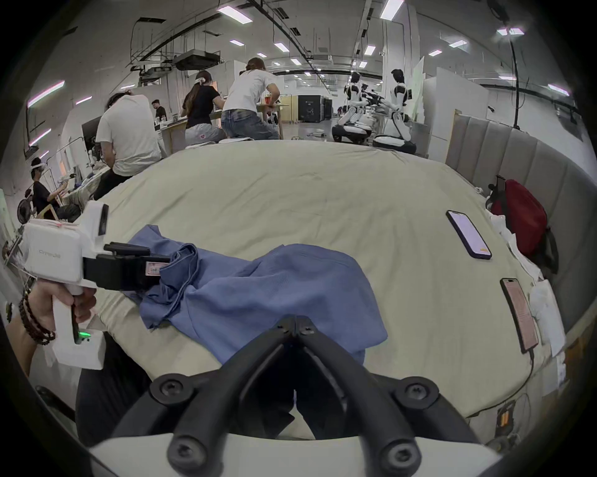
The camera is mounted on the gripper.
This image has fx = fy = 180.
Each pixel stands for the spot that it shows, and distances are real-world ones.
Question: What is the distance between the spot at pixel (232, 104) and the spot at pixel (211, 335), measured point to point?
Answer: ~157.9 cm

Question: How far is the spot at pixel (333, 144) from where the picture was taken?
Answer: ~86.8 cm

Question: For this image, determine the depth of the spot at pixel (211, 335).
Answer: ~13.9 cm

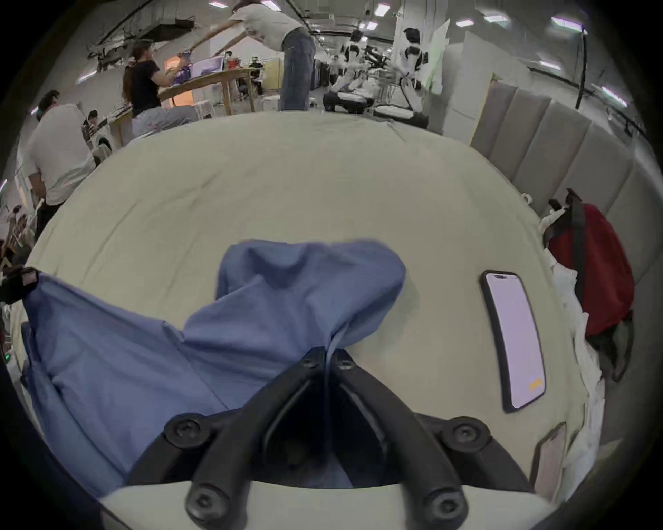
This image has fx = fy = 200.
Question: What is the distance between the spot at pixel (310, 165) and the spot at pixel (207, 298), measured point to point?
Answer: ~25.8 cm

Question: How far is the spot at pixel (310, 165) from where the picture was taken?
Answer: ~29.9 cm

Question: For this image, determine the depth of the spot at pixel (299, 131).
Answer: ~42.1 cm

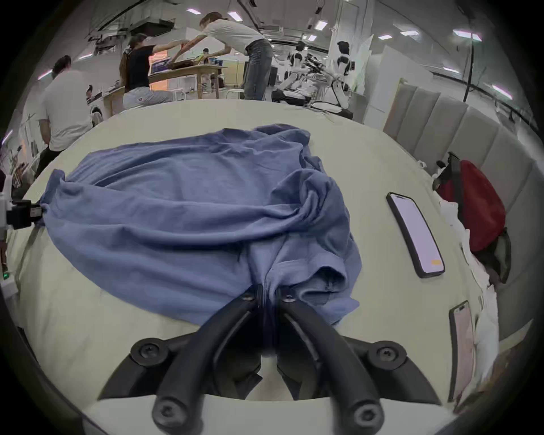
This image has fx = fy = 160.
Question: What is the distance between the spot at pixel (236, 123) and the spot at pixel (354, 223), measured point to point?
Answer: ~38.0 cm

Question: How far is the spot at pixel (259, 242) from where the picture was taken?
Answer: ~13.8 cm

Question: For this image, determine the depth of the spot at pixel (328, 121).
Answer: ~55.3 cm

